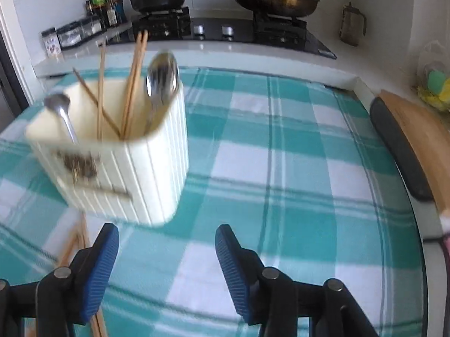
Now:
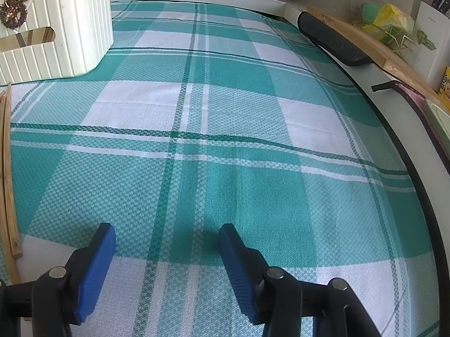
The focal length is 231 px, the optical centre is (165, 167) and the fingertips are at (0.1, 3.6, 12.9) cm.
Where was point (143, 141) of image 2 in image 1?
[217, 329]
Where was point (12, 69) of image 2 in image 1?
[83, 202]
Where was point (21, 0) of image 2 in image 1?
[89, 162]
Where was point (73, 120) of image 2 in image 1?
[158, 294]
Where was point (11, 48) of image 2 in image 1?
[81, 188]
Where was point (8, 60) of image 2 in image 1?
[79, 195]
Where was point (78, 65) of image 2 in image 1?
[156, 217]
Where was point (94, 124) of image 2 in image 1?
[177, 302]
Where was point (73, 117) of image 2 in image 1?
[158, 290]
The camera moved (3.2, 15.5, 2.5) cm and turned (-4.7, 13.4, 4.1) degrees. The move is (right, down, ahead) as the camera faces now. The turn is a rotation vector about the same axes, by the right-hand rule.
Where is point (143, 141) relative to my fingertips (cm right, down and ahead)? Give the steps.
Match in image 1: (217, 329)
Lens distortion: too large to triangulate
Estimated depth ≈ 17.1 cm
Right of the camera = (x − centre x) × depth / focal length = (143 − 165) × 17.1 / 231 = -1.6 cm
Down from the camera = (y − centre y) × depth / focal length = (141 − 167) × 17.1 / 231 = -1.9 cm
Offset = (right, down, depth) − fingertips = (-1.6, -1.9, 17.1) − (0.1, 3.6, 12.9) = (-1.7, -5.5, 4.2) cm
Between the fingers? no
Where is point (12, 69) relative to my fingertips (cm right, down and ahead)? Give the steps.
Match in image 1: (83, 202)
Lens distortion: too large to triangulate
Estimated depth ≈ 22.2 cm
Right of the camera ≈ -19.1 cm
Down from the camera ≈ -12.2 cm
Offset = (right, down, depth) − fingertips = (-19.1, -12.2, 22.2) − (0.1, 3.6, 12.9) = (-19.2, -15.8, 9.3) cm
Between the fingers? no
